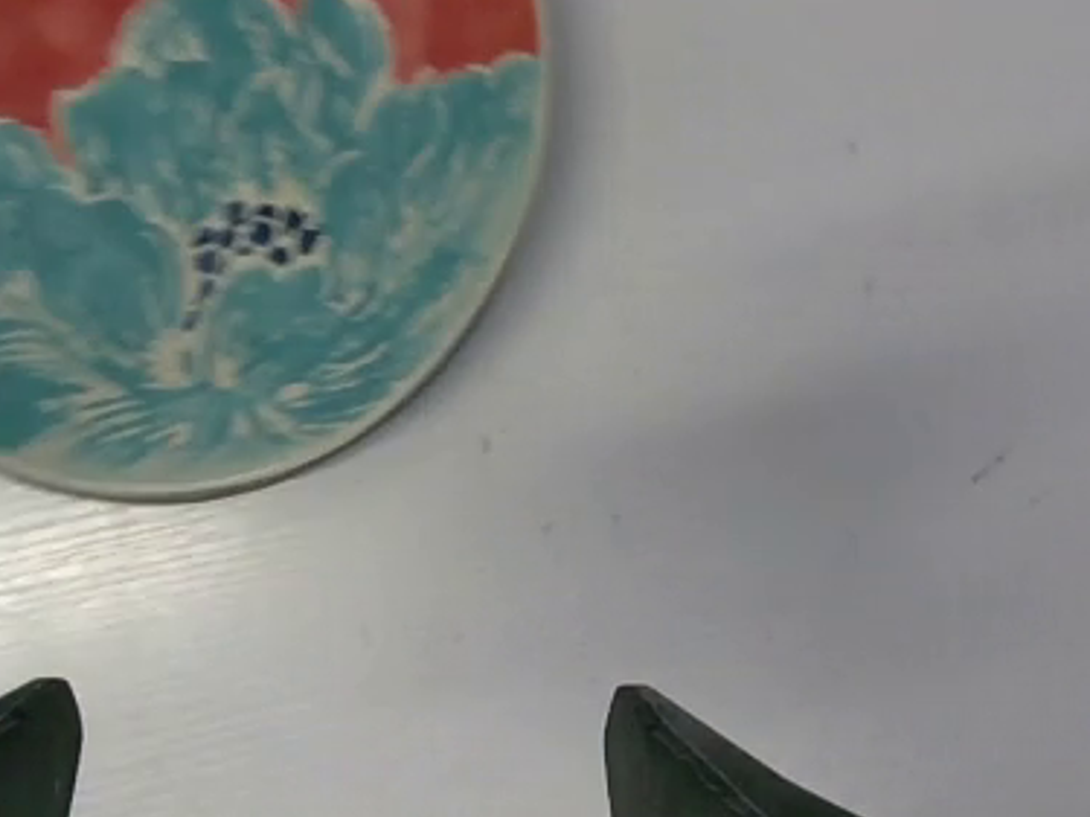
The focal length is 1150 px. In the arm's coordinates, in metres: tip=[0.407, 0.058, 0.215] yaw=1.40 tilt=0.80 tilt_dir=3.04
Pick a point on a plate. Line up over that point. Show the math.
Plate: pixel (149, 167)
Spot straight below the gripper: (412, 582)
Offset right in the image ~ -0.072 m
Offset up in the image ~ 0.116 m
Image right, in the arm's axes = (cos(yaw), sin(yaw)) = (cos(1.40), sin(1.40)) = (0.170, 0.985)
Image up, in the arm's axes = (-sin(yaw), cos(yaw)) = (-0.985, 0.170)
Move = offset right * image right + offset up * image up = -0.072 * (0.170, 0.985) + 0.116 * (-0.985, 0.170) = (-0.127, -0.051) m
New position = tip + move = (0.407, 0.058) + (-0.127, -0.051) = (0.280, 0.007) m
Distance to move = sqrt((-0.127)**2 + (-0.051)**2) = 0.137 m
Lined up before the move (within 0.02 m)? 0.137 >= 0.02, so no
